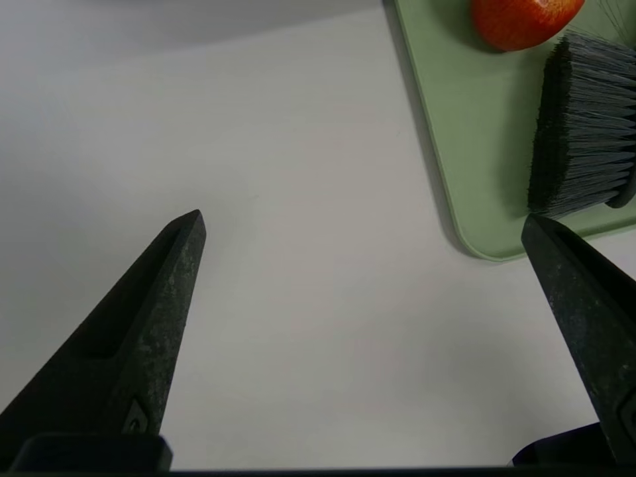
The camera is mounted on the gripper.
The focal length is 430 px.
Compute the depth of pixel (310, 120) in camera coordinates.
Approx. 33.9 cm.
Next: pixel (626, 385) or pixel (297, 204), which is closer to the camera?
Pixel (626, 385).
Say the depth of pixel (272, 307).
Approx. 32.4 cm.
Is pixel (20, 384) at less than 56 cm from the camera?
Yes.
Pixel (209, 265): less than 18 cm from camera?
No.
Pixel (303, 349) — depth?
Approx. 32.2 cm.
